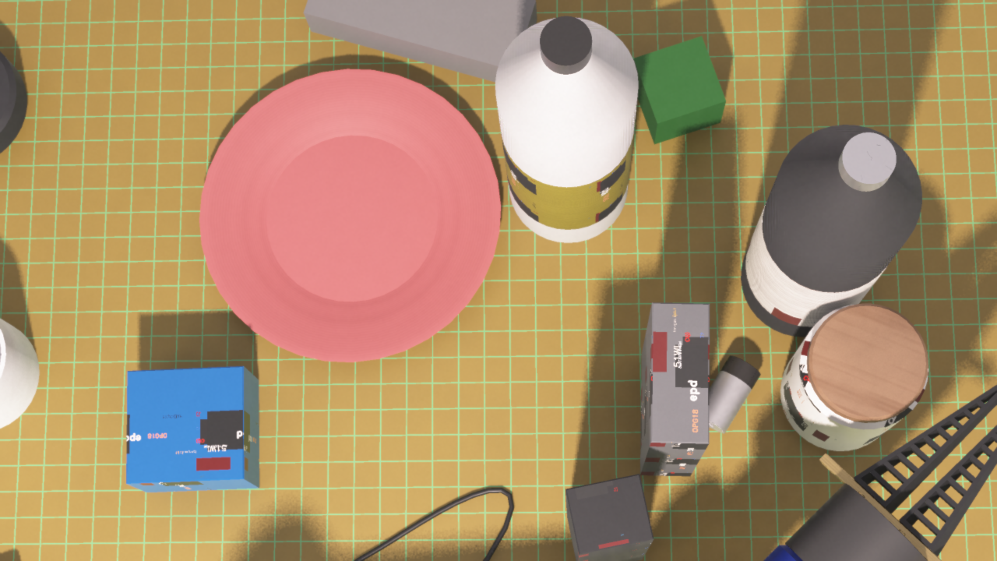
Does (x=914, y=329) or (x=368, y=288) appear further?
(x=368, y=288)

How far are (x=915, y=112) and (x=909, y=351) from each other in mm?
252

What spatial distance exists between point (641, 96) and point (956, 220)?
24.7 cm

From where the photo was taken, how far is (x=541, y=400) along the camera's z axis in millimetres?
1297

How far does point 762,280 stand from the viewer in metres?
1.215

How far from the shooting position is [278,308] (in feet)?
4.290

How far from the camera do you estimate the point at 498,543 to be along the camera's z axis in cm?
127.3

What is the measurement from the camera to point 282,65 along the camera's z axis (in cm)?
136.0

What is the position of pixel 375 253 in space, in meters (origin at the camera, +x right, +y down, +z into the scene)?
(-0.091, -0.020, 1.321)

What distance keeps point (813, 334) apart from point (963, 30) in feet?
1.029

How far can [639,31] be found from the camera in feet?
4.441

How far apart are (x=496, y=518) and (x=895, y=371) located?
0.308 metres

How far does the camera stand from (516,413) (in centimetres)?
129.6

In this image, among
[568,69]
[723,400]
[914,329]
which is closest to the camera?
[568,69]

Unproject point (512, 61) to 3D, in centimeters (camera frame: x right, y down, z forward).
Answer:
(0.9, -13.3, 108.8)

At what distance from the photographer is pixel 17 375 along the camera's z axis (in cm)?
126.8

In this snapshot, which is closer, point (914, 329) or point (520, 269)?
point (914, 329)
